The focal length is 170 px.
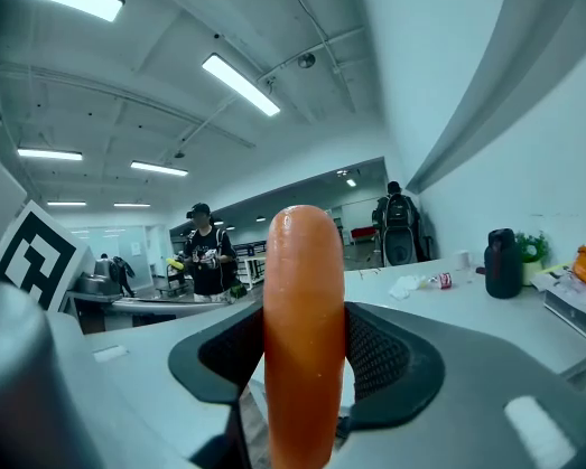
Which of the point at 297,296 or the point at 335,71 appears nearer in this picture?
the point at 297,296

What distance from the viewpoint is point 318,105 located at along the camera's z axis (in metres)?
2.392

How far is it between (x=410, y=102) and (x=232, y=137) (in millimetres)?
3107

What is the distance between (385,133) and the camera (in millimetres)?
2247

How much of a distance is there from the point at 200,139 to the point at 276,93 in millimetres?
1945

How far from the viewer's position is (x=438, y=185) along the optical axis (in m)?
1.191

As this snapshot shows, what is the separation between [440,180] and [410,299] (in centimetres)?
120.7

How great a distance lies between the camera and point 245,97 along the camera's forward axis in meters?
1.613

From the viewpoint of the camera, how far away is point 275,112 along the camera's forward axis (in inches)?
77.69

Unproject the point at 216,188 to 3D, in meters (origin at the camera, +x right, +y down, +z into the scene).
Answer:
(-2.013, -1.171, 4.194)

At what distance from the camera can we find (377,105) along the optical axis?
2216 mm

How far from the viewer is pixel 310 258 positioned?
0.091m

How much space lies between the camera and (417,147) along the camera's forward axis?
1.091 m

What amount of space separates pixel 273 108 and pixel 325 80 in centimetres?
86.4

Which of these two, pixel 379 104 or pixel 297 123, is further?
pixel 297 123

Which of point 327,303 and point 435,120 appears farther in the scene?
point 435,120

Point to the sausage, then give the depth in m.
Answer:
[303,340], 0.083 m

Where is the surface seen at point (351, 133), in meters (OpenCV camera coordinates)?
(0.995, -1.732, 2.528)
